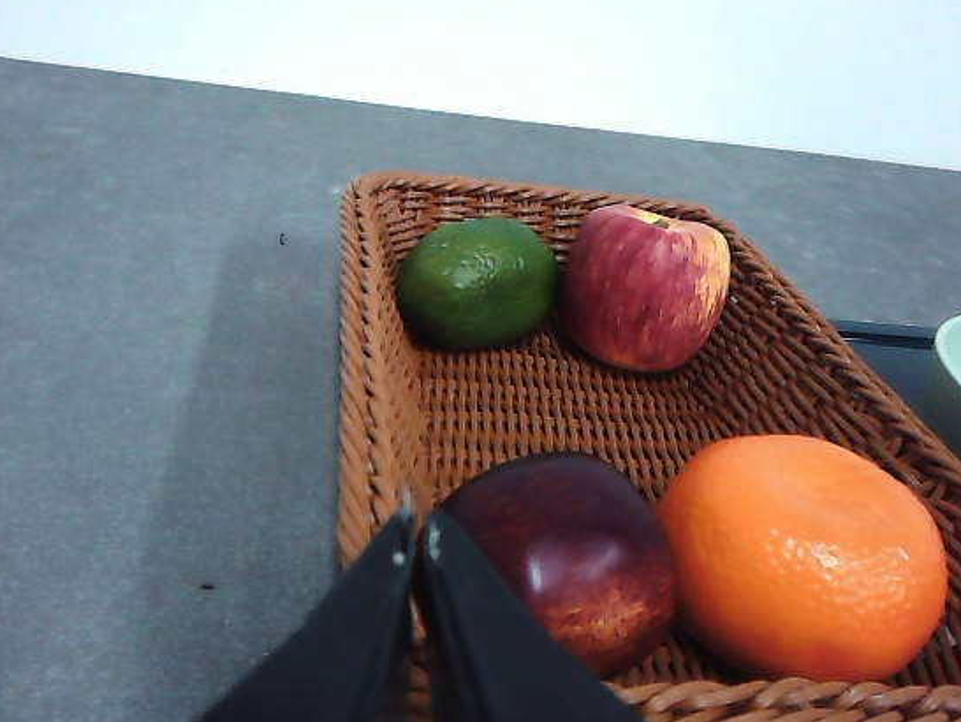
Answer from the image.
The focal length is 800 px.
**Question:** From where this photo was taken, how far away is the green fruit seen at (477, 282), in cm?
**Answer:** 33.5

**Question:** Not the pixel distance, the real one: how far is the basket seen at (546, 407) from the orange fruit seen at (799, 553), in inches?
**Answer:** 5.6

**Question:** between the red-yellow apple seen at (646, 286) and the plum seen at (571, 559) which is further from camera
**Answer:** red-yellow apple

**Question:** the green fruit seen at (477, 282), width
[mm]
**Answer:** 73

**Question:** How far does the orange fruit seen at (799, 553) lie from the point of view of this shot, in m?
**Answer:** 0.208

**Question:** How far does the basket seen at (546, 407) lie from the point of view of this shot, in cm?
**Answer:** 34.1

